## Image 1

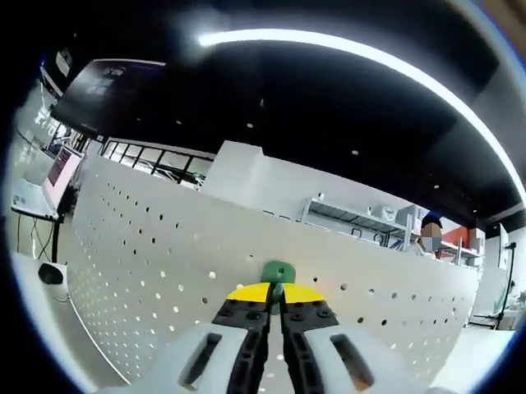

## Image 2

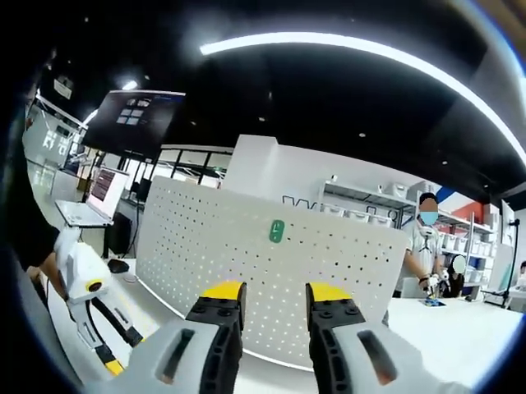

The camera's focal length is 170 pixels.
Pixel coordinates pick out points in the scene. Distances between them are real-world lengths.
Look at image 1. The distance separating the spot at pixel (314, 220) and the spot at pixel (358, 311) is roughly 259cm.
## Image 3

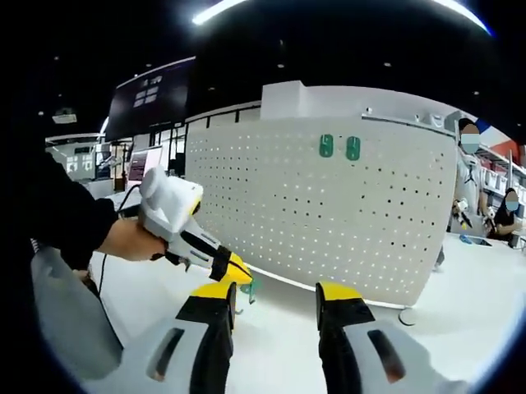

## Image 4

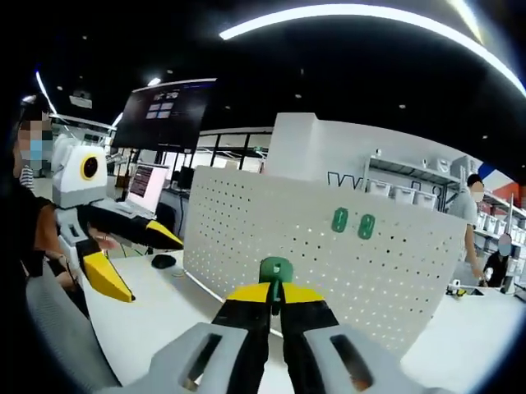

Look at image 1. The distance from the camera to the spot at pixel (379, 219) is 209cm.
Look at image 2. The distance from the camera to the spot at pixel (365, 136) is 236cm.
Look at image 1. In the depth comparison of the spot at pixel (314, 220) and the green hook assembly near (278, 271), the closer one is the green hook assembly near (278, 271).
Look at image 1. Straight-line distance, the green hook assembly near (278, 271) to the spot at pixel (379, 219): 247cm.
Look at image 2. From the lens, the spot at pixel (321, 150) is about 305cm away.
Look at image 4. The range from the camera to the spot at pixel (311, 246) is 32cm.
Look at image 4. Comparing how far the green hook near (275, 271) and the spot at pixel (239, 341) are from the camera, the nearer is the spot at pixel (239, 341).
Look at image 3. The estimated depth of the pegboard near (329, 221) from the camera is 32cm.
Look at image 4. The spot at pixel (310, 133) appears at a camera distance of 273cm.
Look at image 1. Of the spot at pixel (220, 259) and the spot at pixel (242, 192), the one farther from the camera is the spot at pixel (242, 192).
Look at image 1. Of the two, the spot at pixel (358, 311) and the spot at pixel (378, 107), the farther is the spot at pixel (378, 107).
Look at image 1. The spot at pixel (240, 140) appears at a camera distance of 297cm.
